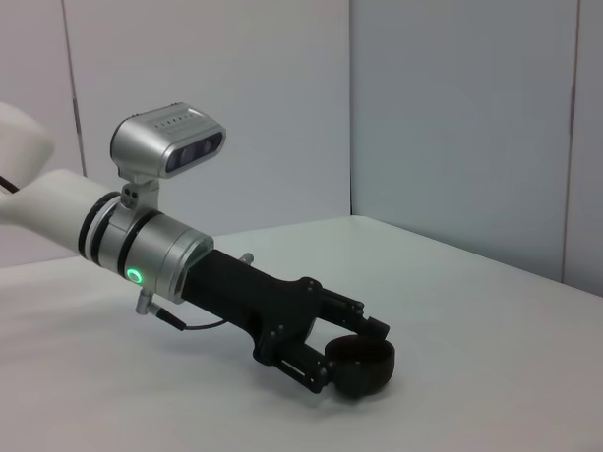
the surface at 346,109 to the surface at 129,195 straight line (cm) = 56.1
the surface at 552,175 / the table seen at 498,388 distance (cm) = 30.5
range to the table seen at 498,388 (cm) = 42.9
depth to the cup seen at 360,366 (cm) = 40.9
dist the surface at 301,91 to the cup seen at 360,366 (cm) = 56.5
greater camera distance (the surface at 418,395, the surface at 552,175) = surface at 552,175
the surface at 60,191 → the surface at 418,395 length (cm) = 29.6
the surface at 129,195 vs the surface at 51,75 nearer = surface at 129,195
